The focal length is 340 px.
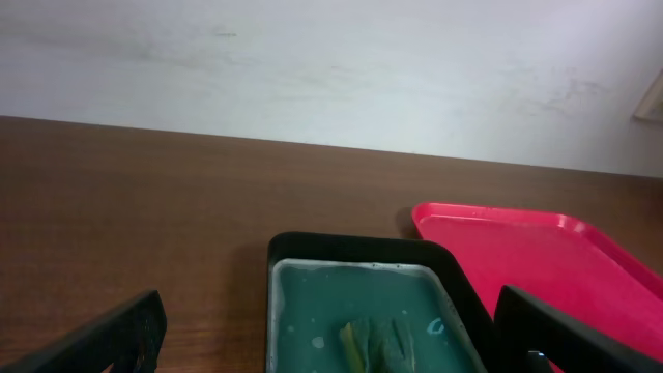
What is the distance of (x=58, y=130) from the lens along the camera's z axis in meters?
0.510

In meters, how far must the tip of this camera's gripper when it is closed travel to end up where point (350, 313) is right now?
0.225

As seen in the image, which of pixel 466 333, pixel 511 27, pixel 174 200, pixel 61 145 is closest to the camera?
pixel 466 333

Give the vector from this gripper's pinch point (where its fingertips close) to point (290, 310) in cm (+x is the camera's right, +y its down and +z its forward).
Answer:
(-3.5, 7.4, 19.9)

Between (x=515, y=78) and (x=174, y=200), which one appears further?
(x=515, y=78)

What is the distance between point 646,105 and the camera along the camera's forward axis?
72.0 cm

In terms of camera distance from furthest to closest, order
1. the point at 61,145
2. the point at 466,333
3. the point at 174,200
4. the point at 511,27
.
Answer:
the point at 511,27 → the point at 61,145 → the point at 174,200 → the point at 466,333

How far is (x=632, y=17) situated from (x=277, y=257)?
2.568 feet

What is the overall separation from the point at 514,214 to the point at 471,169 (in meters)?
0.185

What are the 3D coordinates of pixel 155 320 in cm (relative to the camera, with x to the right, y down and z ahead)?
(-4.8, 3.6, 9.1)

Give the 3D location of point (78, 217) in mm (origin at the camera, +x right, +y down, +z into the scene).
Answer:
(-271, 31, 356)

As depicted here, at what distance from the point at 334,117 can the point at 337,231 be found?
10.66 inches

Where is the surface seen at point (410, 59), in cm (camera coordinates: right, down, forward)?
(13.9, -22.6, 59.1)

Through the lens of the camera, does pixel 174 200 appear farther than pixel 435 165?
No

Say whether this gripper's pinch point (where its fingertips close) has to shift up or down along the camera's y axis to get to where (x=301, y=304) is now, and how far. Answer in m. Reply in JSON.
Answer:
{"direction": "down", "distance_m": 0.071}

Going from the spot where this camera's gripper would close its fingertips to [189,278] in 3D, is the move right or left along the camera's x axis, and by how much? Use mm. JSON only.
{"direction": "left", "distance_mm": 132}

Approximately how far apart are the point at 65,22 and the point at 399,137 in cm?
56.1

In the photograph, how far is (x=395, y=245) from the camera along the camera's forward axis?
1.159 ft

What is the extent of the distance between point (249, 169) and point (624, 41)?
75.0cm

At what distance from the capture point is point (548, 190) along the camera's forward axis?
65.4 cm

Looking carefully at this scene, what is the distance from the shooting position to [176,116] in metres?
0.565

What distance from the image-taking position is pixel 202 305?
0.950 ft

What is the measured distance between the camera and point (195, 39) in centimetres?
51.2

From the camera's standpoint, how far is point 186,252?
1.117 ft

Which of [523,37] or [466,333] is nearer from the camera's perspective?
[466,333]

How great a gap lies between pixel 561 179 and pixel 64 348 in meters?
0.853

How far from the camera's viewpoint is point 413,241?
0.355m
